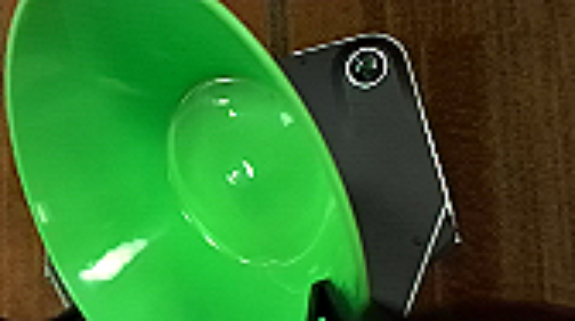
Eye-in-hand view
the green bowl at (172, 162) observed depth:
183 millimeters.
viewer distance to the surface at (265, 165):
156 millimeters.
deeper of the surface at (296, 124) and the surface at (439, 305):
The surface at (439, 305).
camera depth of the surface at (302, 223):
152 millimeters.
the surface at (176, 305) or the surface at (371, 128) farther away:
The surface at (371, 128).
range to the surface at (49, 22):
124 millimeters.
3D distance between the green bowl at (172, 162) and the surface at (296, 124):
87 millimeters.
